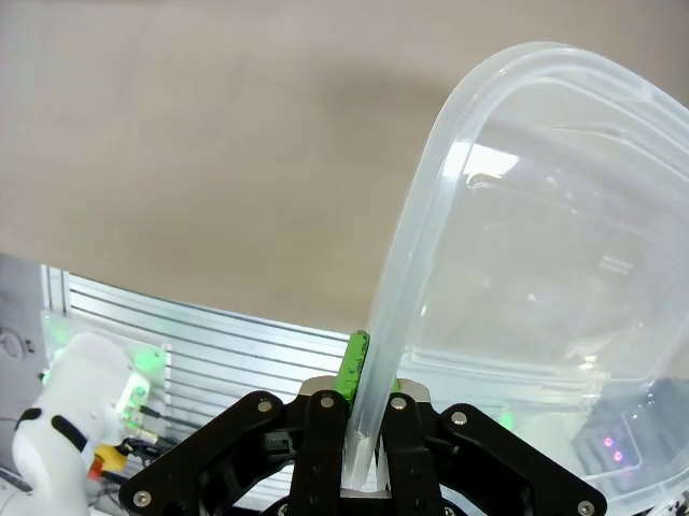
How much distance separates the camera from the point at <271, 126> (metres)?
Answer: About 0.304 m from the camera.
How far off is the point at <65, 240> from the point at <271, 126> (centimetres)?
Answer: My estimate is 24.3 cm.
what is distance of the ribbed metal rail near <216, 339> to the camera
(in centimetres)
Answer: I'd say 54.9 cm.
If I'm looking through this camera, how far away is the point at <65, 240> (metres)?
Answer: Approximately 0.327 m.
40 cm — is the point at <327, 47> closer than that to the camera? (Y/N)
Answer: Y
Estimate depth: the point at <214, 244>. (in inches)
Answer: The depth is 13.4 in.
